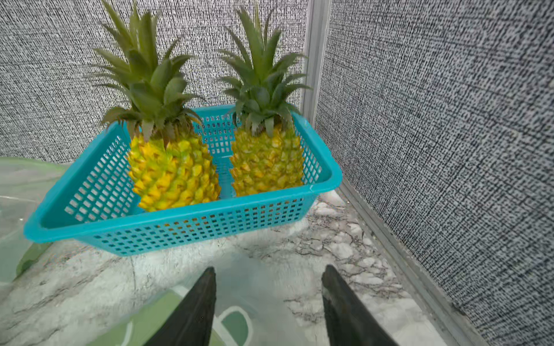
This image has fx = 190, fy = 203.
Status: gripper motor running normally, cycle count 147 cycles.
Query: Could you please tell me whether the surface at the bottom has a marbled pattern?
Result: Yes, the surface has a marbled pattern.
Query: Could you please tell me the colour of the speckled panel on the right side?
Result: Grey, black and white
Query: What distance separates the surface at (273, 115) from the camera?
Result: Somewhere near 22.4 centimetres.
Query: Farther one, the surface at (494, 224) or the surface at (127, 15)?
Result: My answer is the surface at (127, 15).
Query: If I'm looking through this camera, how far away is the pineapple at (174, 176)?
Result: I'd estimate 23.4 centimetres.
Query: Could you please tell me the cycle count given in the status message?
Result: The cycle count is 147 cycles.
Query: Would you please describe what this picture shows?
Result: Two yellow pineapples with green leaves sit in a turquoise basket on a marbled surface, with speckled panels around it and two dark gripper fingers in the foreground.
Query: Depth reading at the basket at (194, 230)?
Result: It's 25.9 centimetres away.
